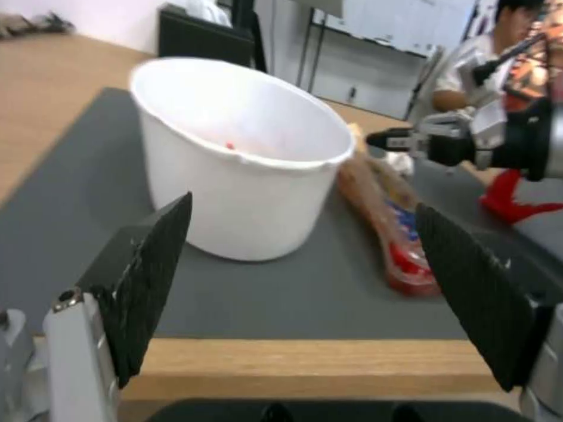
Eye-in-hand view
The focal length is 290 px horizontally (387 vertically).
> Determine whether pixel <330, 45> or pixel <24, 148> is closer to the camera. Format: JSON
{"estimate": "pixel <24, 148>"}
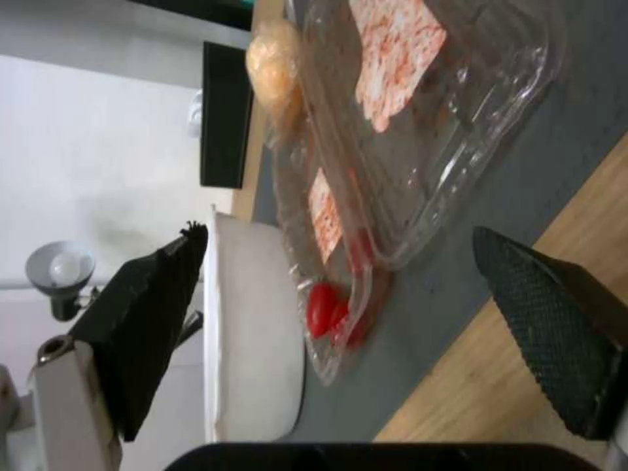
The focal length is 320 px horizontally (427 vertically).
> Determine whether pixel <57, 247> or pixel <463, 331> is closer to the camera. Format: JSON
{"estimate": "pixel <463, 331>"}
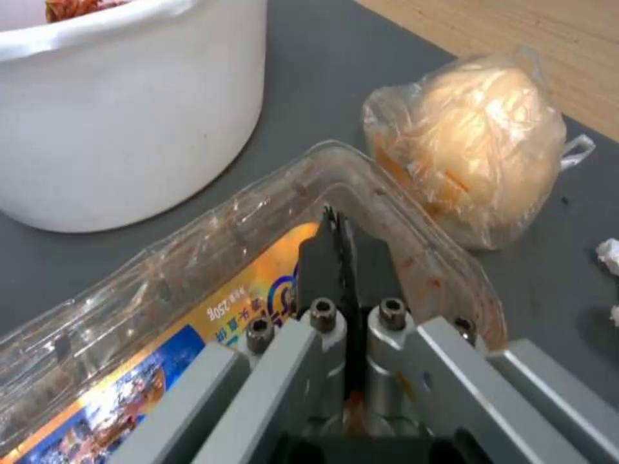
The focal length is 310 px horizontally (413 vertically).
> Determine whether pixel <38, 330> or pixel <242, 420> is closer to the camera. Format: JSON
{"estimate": "pixel <242, 420>"}
